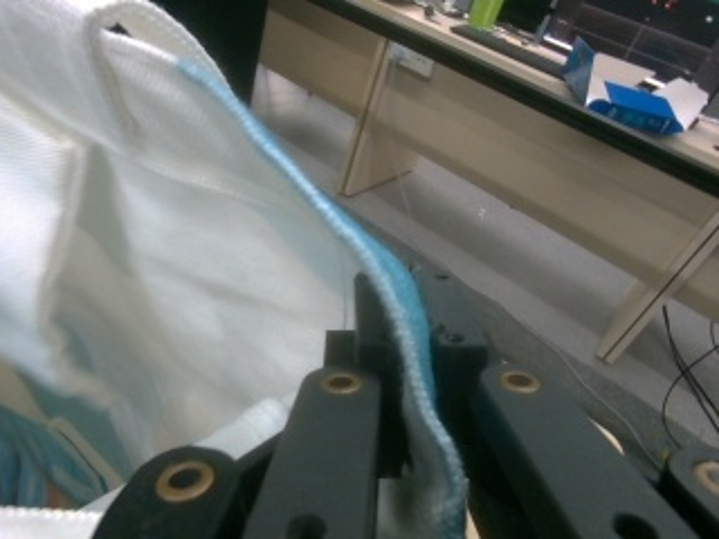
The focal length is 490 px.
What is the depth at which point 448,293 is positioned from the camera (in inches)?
3.64

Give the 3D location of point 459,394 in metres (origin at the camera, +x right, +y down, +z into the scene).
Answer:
(0.016, 0.020, 0.077)

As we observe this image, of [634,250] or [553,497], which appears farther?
[634,250]

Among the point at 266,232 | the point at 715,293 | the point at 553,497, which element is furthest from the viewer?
the point at 715,293

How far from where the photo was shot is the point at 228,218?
142 mm

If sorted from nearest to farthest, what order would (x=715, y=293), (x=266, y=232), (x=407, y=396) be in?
(x=407, y=396) < (x=266, y=232) < (x=715, y=293)

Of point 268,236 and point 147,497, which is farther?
point 268,236

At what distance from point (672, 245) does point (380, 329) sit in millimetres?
1620

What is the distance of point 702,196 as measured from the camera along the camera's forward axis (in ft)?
4.36

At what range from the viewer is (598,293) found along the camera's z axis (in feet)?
6.35

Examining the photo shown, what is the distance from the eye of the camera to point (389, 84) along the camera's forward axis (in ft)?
5.60

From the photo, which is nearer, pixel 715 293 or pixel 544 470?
pixel 544 470

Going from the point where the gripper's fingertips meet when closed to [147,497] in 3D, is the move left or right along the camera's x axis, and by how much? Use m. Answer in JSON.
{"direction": "left", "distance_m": 0.031}

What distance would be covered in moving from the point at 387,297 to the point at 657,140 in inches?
55.79

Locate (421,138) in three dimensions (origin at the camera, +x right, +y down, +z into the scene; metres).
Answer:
(0.217, -0.463, 1.723)

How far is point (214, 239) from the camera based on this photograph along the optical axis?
0.15 m

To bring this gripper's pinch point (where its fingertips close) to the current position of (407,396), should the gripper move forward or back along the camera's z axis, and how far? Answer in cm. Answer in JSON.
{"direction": "back", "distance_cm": 3.5}

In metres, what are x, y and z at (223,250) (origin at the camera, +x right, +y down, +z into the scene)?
(-0.042, -0.006, 0.149)

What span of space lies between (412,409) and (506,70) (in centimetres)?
146.9

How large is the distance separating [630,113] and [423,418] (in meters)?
1.40

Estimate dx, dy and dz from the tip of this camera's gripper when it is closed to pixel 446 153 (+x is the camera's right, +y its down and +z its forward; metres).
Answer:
(0.292, -0.407, 1.582)

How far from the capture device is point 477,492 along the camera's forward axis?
7.2cm

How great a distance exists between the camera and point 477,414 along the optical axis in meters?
0.07

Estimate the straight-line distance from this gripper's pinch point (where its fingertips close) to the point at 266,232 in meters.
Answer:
0.04

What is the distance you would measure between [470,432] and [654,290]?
168.1cm

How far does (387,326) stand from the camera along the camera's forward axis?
0.08 m

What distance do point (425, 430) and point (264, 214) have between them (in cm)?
8.1
